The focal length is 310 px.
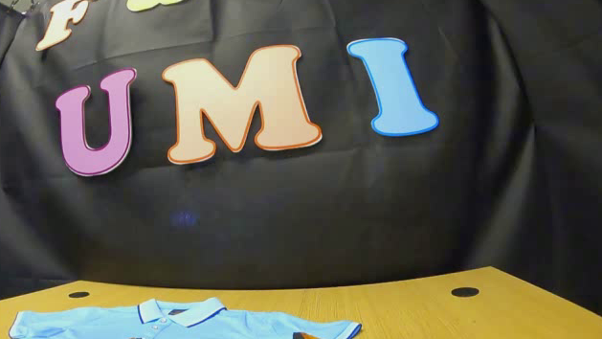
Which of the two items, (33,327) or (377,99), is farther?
(377,99)

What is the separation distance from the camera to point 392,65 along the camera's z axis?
71.9cm

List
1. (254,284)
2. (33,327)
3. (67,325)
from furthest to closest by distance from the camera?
(254,284)
(67,325)
(33,327)

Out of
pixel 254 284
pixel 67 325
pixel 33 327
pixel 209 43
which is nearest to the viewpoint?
pixel 33 327

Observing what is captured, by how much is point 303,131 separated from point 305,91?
11.5cm

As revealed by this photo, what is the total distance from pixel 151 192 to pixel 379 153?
1.809 feet

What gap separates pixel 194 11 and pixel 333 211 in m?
0.730

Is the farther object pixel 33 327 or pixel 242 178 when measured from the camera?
pixel 242 178

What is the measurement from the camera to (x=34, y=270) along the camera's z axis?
600 mm

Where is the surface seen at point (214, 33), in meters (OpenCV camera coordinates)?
(-0.208, -0.438, 0.748)

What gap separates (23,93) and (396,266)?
1253 mm

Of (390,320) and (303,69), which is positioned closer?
(390,320)

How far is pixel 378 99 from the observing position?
2.313ft

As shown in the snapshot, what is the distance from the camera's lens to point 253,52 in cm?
73.7

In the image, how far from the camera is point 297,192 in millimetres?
679

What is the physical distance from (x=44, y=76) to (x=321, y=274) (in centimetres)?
108.2

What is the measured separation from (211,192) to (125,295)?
1.150 ft

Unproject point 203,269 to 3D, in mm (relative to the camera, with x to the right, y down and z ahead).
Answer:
(-226, 272, 664)

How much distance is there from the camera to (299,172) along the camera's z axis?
2.245ft

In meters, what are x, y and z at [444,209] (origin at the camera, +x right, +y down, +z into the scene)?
(0.352, 0.092, 0.668)

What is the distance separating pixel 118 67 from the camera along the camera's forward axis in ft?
2.316

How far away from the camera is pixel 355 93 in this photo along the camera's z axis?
0.713 metres

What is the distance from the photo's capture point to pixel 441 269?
2.153 feet
